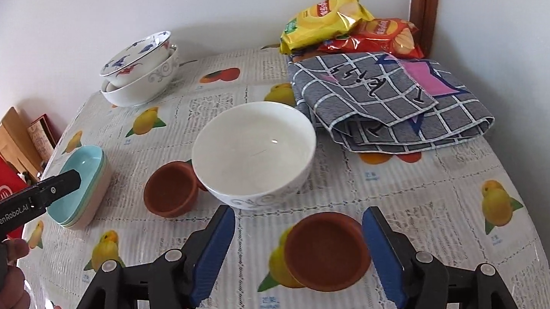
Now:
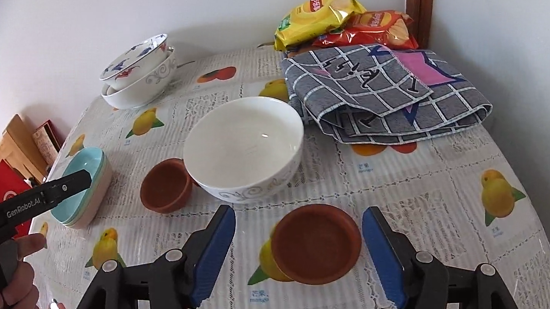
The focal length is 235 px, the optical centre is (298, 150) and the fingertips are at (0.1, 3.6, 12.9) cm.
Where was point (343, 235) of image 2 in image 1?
[353, 242]
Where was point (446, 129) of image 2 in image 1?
[450, 140]
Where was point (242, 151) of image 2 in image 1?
[251, 157]
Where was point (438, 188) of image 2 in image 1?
[442, 197]
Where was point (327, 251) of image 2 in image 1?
[337, 259]
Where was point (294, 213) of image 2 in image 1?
[305, 221]
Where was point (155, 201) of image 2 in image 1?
[159, 205]
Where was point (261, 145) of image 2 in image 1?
[270, 151]
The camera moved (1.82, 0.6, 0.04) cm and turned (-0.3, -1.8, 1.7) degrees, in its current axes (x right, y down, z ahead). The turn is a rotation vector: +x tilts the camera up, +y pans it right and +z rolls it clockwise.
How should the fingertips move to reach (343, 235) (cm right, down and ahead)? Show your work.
In image 1: (353, 242)
Lens distortion: too large to triangulate
Estimated depth ≈ 18.5 cm
Right of the camera ≈ 3.7 cm
Down from the camera ≈ 7.1 cm
Offset = (right, down, depth) - fingertips = (3.7, 7.1, 18.5) - (0.1, 3.6, 12.9) = (3.6, 3.5, 5.6) cm
Is that point where the fingertips would close? no
